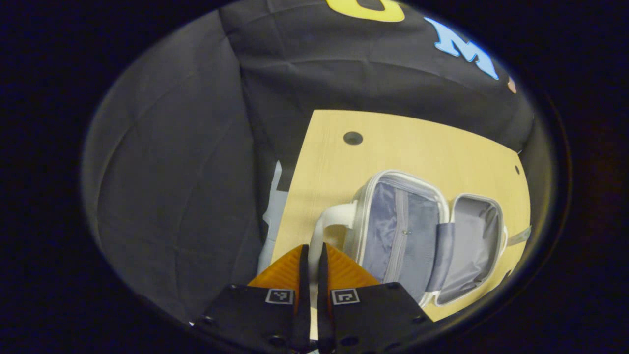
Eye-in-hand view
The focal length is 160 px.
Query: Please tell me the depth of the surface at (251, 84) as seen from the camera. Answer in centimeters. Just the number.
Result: 66.9
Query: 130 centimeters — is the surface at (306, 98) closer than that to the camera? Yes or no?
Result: Yes.
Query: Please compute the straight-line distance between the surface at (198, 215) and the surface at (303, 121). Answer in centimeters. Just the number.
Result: 79.0
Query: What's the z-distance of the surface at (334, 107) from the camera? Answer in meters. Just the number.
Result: 0.738
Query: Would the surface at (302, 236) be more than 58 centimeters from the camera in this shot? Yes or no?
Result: No.
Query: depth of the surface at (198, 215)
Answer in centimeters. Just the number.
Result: 50.6
